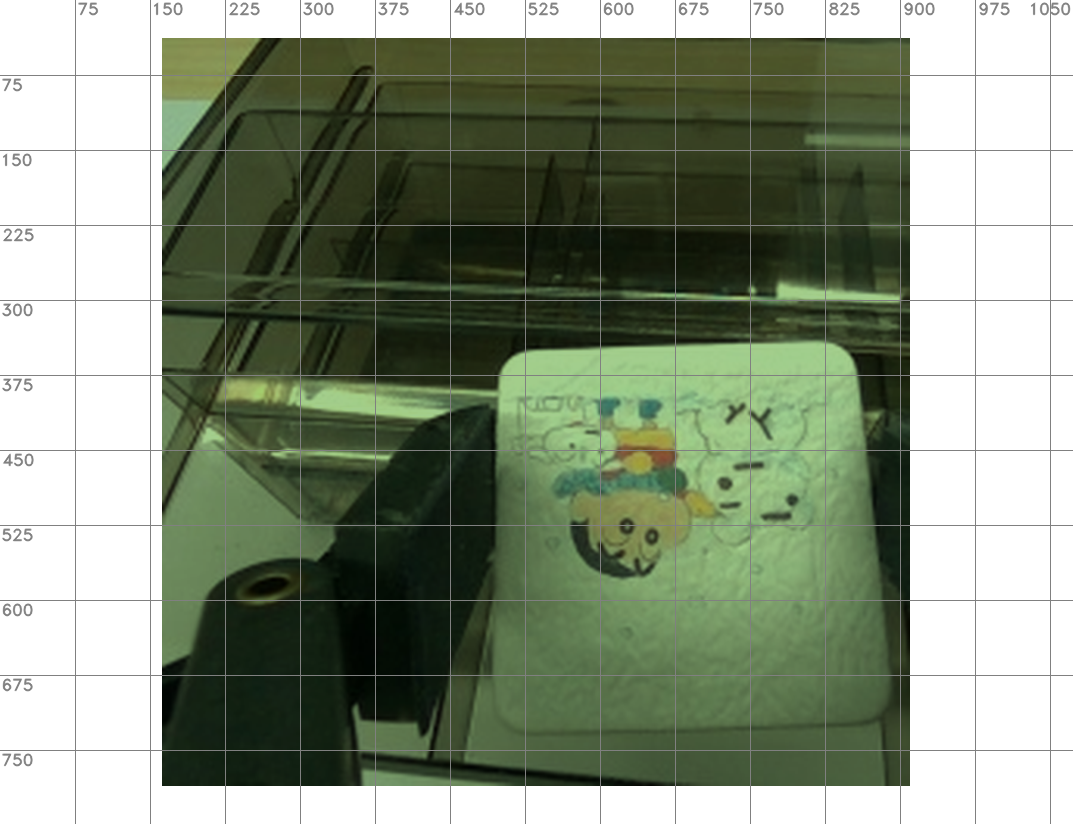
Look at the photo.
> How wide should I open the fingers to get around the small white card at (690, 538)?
About 48 mm
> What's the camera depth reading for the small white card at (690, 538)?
About 86 mm
